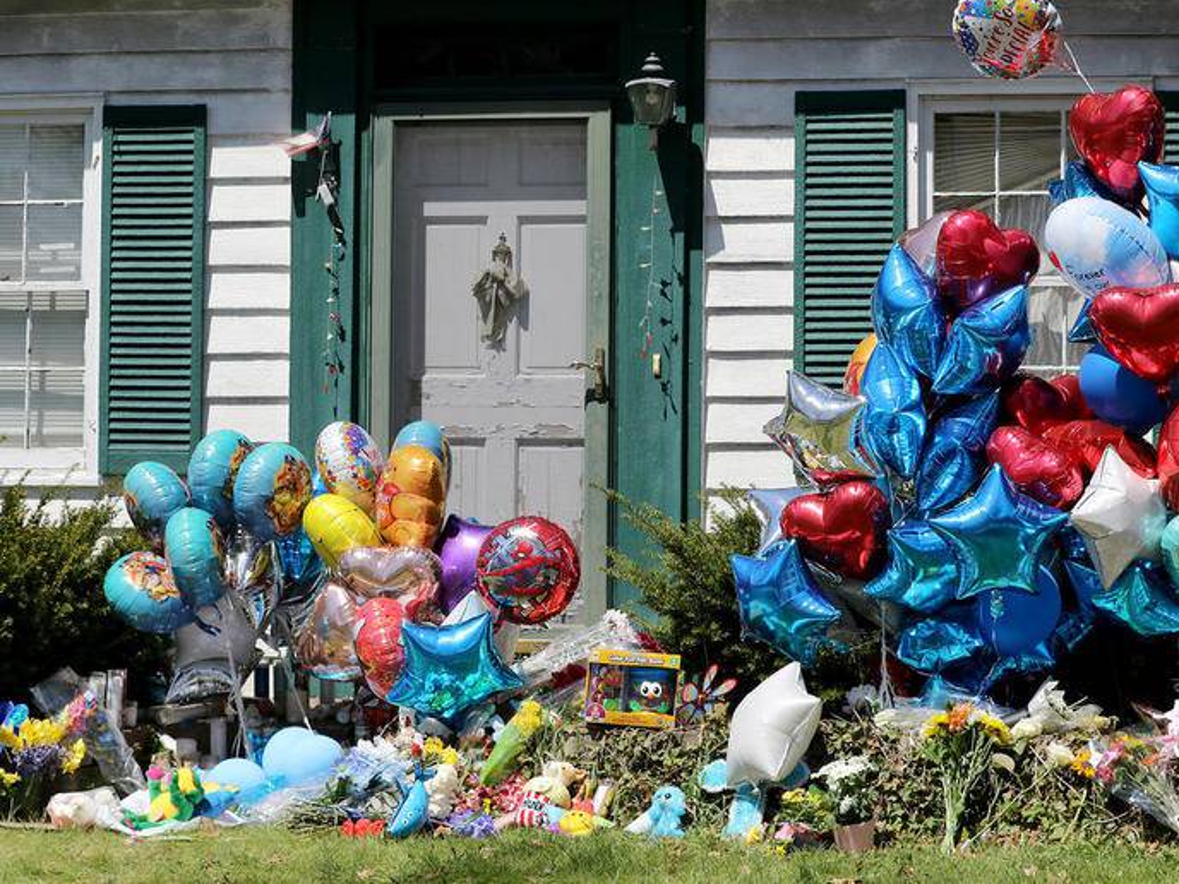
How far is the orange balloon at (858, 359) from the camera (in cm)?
1355.5
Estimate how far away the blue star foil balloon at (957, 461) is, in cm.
1229.7
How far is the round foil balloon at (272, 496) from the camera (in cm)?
1378.1
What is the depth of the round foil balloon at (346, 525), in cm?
1364.8
